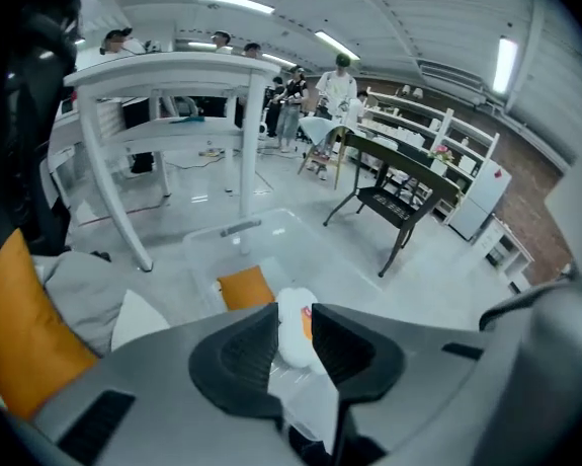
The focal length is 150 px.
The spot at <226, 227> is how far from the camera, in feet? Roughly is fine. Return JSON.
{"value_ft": 2}
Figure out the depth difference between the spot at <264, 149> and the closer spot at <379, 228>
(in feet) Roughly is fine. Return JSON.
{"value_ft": 4}
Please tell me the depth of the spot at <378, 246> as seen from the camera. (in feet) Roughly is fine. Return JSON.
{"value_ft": 4}
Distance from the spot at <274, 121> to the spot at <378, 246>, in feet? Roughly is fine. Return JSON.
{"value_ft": 12}
